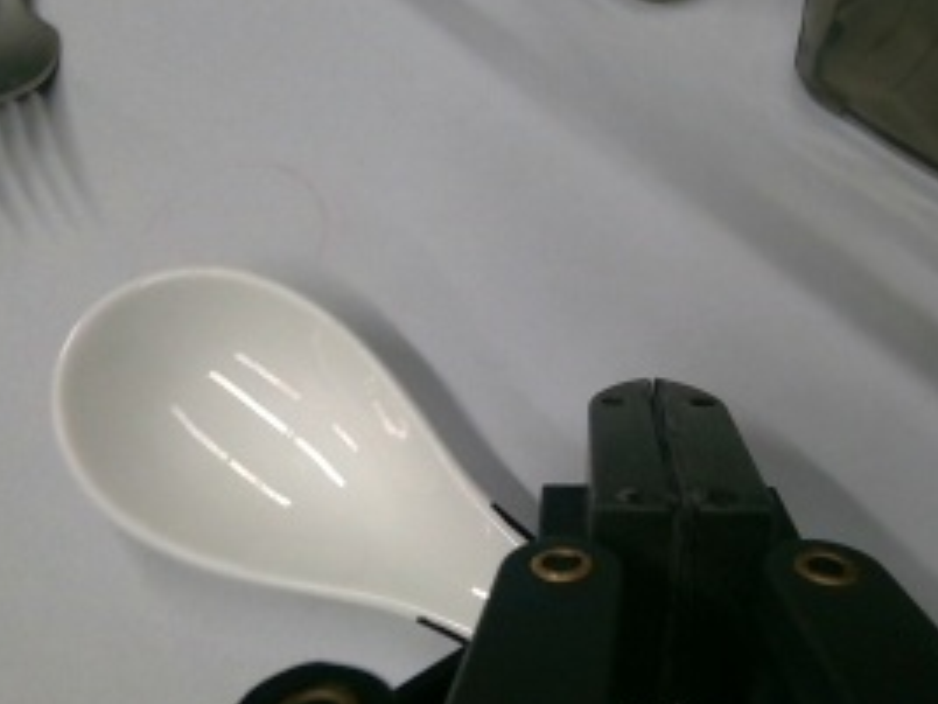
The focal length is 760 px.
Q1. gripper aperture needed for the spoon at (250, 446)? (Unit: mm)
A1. The spoon at (250, 446): about 41 millimetres.

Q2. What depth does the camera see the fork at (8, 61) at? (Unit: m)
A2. Maybe 0.167 metres.

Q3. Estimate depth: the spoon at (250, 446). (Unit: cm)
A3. 12.1 centimetres.

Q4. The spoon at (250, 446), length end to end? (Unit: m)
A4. It measures roughly 0.070 metres.

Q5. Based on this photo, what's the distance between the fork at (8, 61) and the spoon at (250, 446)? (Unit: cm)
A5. About 12.0 centimetres apart.

